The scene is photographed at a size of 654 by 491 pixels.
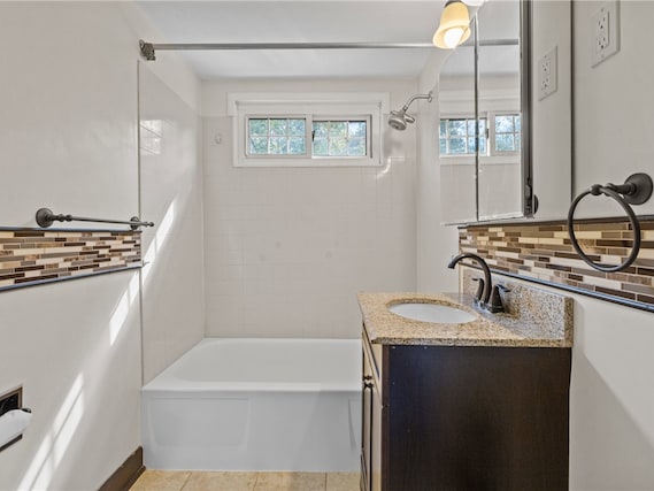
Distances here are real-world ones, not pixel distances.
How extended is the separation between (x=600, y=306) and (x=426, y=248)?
1.80 metres

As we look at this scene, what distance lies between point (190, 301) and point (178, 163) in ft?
3.21

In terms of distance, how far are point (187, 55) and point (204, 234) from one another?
1.27m

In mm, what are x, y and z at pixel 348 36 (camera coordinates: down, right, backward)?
(-1280, 134, -2355)

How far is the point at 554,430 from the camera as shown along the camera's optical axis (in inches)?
41.2

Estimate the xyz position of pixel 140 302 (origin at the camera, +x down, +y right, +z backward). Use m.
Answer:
(0.32, -1.02, -2.12)

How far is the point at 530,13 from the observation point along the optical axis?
1198mm

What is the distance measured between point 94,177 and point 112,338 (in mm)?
749

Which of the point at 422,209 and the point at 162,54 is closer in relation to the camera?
the point at 162,54

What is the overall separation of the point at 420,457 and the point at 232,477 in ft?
4.30

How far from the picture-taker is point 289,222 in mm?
3055

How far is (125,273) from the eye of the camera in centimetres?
195

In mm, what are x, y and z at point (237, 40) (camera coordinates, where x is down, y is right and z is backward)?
(-1285, -563, -2421)

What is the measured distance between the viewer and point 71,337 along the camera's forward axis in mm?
1530

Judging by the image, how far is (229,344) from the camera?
2947 millimetres

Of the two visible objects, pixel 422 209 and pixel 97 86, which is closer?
pixel 97 86

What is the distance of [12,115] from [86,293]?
2.39ft

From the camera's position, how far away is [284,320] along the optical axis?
10.0ft

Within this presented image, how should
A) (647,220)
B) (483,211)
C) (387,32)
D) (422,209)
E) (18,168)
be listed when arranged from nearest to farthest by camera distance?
1. (647,220)
2. (18,168)
3. (483,211)
4. (387,32)
5. (422,209)

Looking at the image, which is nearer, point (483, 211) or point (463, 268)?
point (483, 211)

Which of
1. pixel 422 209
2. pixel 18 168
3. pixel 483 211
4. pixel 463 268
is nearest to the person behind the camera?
pixel 18 168

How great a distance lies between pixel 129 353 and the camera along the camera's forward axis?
1.99m

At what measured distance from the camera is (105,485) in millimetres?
1743
